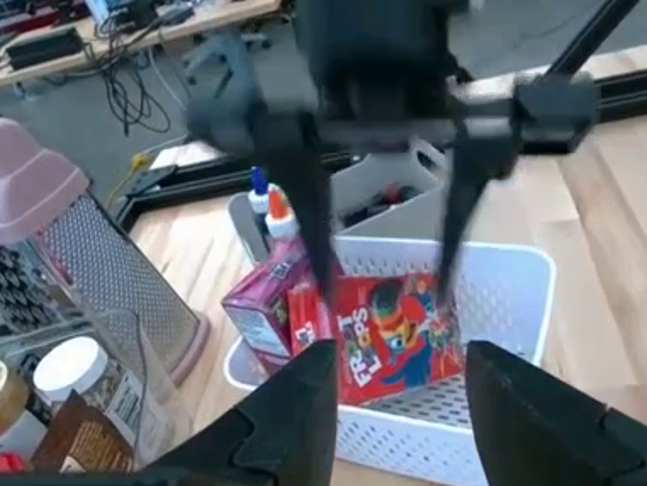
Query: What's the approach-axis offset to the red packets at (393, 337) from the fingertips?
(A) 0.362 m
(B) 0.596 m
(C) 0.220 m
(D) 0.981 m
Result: C
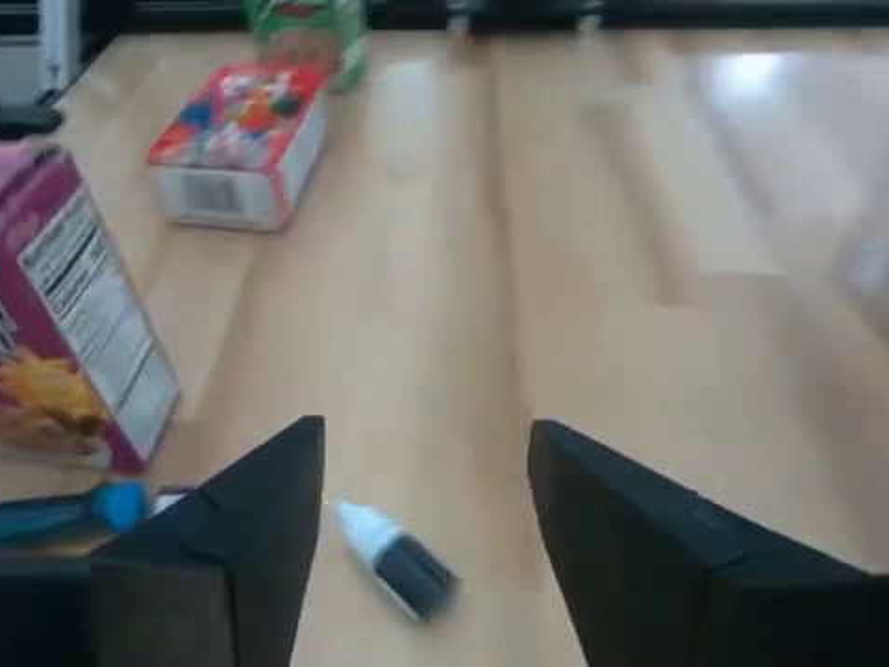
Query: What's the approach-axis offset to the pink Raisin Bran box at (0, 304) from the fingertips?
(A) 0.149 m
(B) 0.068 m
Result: B
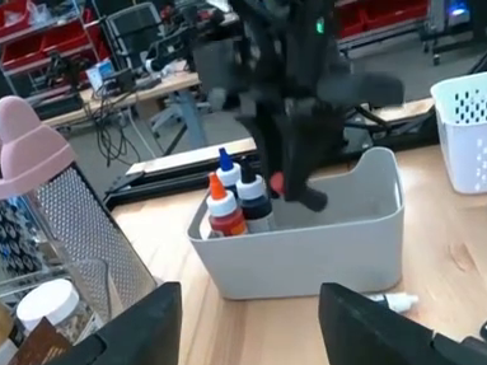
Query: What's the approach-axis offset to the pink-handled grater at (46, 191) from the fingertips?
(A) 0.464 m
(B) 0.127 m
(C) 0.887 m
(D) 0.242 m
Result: D
